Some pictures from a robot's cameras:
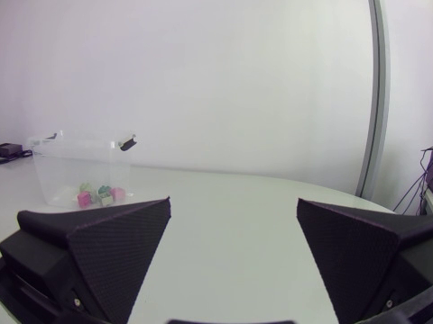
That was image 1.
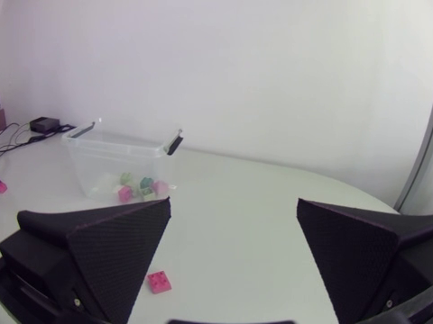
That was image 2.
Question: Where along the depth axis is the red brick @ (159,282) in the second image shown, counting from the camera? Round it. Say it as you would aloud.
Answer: twenty-nine centimetres

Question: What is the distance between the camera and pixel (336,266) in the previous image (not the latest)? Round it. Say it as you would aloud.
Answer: six centimetres

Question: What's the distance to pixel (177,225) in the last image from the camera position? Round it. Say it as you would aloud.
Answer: forty-four centimetres

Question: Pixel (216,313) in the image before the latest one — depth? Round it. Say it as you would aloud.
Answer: twenty-two centimetres

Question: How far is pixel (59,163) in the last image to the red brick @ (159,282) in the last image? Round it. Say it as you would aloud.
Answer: sixty-two centimetres

